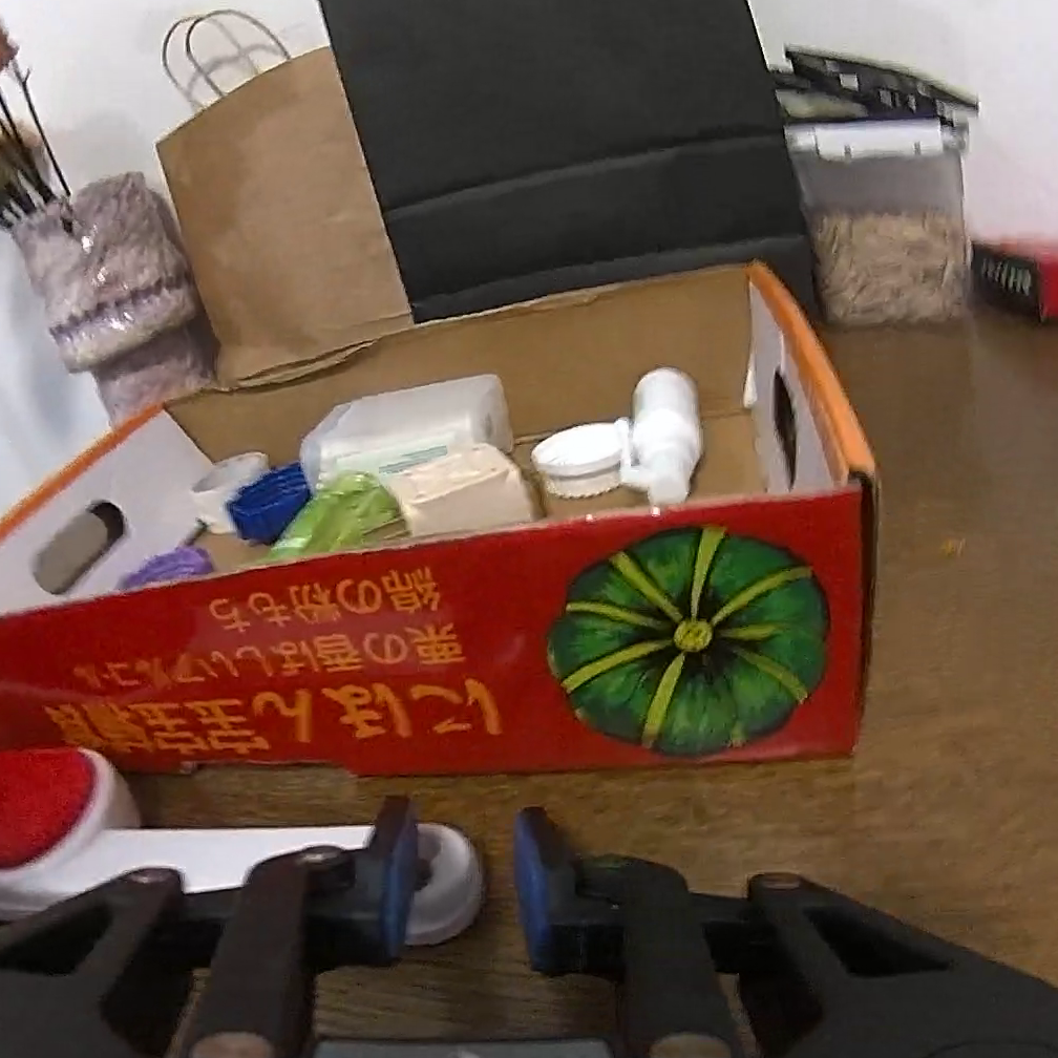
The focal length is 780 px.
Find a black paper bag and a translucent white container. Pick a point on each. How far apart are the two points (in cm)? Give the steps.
Black paper bag: pixel (553, 70), depth ~ 36.0 cm
Translucent white container: pixel (396, 430), depth ~ 33.2 cm
Gap across the image ~ 24.9 cm
Depth gap = 36.0 - 33.2 = 2.8 cm
Total distance = sqrt(gap across the image**2 + depth gap**2) = sqrt(24.9**2 + 2.8**2) = 25.1 cm
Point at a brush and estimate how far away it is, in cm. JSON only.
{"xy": [17, 833], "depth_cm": 18.7}
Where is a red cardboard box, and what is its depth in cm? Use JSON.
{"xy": [617, 629], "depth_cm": 15.9}
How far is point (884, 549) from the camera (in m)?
0.228
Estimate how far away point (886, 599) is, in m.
0.209
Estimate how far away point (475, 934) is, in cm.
16.1
